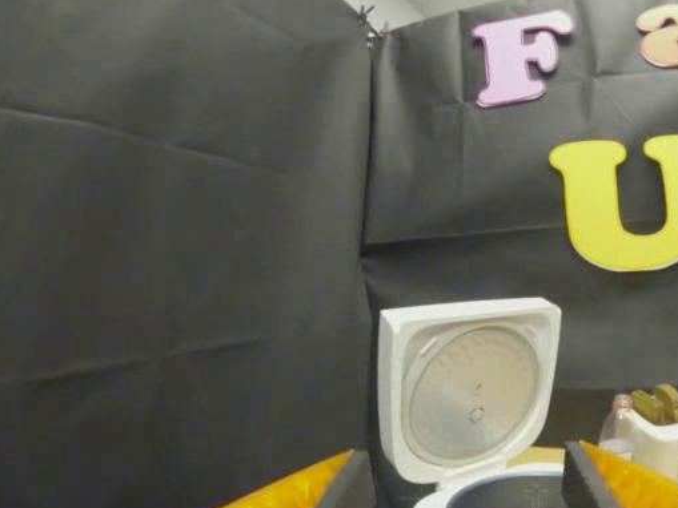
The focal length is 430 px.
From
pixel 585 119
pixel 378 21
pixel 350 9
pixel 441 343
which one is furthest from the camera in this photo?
pixel 378 21

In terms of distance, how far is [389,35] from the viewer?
1.295 meters

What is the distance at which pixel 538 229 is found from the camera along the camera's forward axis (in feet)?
2.937

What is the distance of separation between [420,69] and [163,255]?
0.983 metres

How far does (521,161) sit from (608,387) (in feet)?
2.129

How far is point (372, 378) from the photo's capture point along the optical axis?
1140mm

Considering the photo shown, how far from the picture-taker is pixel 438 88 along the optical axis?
45.20 inches

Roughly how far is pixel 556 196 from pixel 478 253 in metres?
0.244

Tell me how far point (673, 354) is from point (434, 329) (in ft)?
2.086

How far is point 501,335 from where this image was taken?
490 millimetres

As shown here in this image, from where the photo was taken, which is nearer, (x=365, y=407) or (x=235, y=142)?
(x=235, y=142)

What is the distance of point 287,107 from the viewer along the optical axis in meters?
1.009

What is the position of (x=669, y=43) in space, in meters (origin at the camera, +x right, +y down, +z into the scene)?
(0.774, -0.644, 0.710)

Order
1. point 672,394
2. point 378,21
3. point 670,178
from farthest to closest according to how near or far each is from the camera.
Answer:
point 378,21
point 670,178
point 672,394

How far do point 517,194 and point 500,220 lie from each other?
8.2 cm

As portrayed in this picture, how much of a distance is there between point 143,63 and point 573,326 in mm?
1082

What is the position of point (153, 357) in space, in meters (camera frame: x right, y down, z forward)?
(-0.335, 0.192, 0.679)

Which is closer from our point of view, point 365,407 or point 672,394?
point 672,394

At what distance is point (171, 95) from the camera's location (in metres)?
0.734

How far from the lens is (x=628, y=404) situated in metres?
0.548

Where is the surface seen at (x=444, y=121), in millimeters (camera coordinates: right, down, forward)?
(275, -423, 1110)

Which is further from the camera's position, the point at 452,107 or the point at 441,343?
the point at 452,107

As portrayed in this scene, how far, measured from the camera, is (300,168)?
3.425ft
